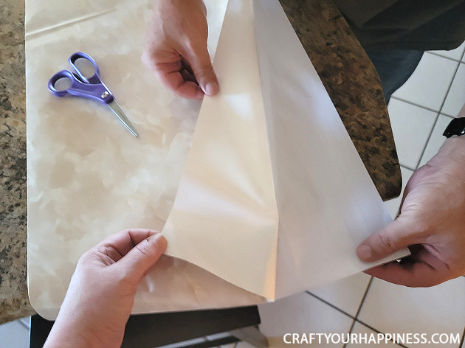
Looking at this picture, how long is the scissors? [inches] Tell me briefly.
Physically, the scissors is about 5.1 in in length.
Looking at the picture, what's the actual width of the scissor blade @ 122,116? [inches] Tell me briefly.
In reality, the scissor blade @ 122,116 is 0.4 in wide.
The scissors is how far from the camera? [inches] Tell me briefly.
The scissors is at a depth of 25.8 in.
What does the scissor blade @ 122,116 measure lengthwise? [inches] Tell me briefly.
The longest visible dimension of the scissor blade @ 122,116 is 2.2 in.
